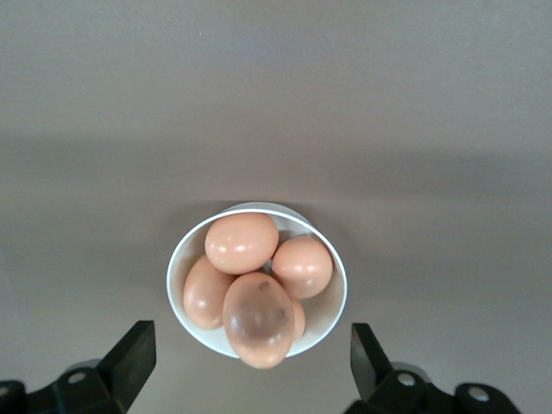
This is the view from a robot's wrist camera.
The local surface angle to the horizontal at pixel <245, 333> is 34 degrees.
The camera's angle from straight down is 21 degrees.
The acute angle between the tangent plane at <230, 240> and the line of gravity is 60 degrees.
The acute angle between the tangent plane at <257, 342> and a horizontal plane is 20 degrees.
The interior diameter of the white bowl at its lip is 11 centimetres.
